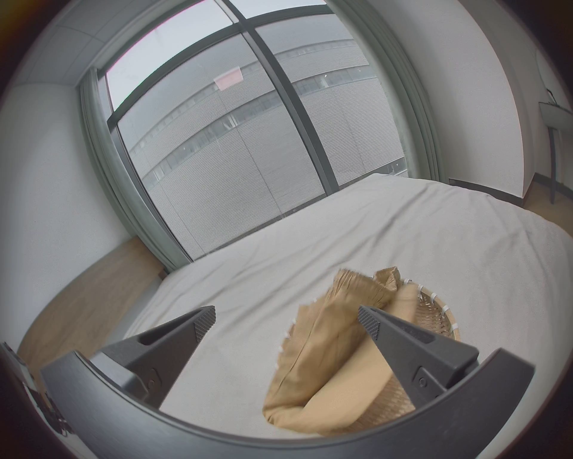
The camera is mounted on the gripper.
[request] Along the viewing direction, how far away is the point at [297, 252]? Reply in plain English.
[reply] The z-distance from the camera to the point at [297, 252] is 0.615 metres.
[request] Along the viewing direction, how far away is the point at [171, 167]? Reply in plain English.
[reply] The z-distance from the camera to the point at [171, 167] is 1.017 metres.
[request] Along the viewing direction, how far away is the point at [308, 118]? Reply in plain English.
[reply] The z-distance from the camera to the point at [308, 118] is 0.890 metres.
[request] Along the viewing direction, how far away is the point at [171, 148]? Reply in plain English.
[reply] The z-distance from the camera to the point at [171, 148] is 0.969 metres.
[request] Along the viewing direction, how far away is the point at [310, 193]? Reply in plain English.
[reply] The z-distance from the camera to the point at [310, 193] is 1.185 metres.
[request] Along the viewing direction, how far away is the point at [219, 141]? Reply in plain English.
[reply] The z-distance from the camera to the point at [219, 141] is 1.002 metres.
